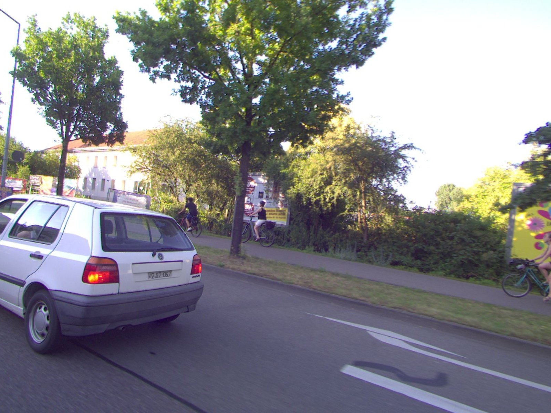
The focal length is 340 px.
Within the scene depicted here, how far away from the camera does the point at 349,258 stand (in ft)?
43.1

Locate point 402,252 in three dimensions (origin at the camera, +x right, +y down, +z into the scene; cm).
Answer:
(541, 187, 1463)

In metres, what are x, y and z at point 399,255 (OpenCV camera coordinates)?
(5.01, 1.93, 13.89)

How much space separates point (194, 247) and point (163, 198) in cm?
2561

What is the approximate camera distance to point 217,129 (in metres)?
9.26

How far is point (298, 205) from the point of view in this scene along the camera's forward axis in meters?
16.9

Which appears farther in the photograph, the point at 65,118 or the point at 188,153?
the point at 188,153

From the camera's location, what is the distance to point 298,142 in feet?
33.2

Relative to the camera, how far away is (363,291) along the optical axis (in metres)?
7.95

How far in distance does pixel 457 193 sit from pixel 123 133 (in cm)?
2003

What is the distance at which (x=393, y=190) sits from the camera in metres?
13.6

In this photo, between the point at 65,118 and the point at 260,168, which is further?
the point at 260,168

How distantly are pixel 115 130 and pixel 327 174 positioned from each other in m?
10.5

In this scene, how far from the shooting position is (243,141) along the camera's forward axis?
935 centimetres

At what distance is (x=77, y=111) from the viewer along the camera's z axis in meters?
14.9

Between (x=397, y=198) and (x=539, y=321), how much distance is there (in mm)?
8214

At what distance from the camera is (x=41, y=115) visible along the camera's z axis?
13.4m

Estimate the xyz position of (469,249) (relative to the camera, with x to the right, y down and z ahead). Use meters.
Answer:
(7.18, 1.53, 12.83)

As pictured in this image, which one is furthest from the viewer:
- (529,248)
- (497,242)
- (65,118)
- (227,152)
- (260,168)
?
(260,168)

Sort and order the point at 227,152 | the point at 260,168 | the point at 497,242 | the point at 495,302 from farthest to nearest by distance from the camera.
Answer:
the point at 260,168 > the point at 497,242 > the point at 227,152 > the point at 495,302

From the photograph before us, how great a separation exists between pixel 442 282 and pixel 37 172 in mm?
45814

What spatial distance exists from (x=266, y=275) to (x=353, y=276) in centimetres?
278

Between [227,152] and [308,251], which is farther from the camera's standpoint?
[308,251]
